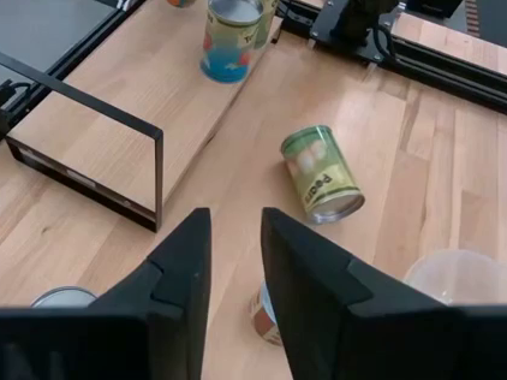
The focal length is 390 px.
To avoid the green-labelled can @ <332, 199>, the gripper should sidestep left.
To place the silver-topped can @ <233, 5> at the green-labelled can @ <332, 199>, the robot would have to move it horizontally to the right in the image.
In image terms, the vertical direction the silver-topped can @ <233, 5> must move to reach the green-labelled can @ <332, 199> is down.
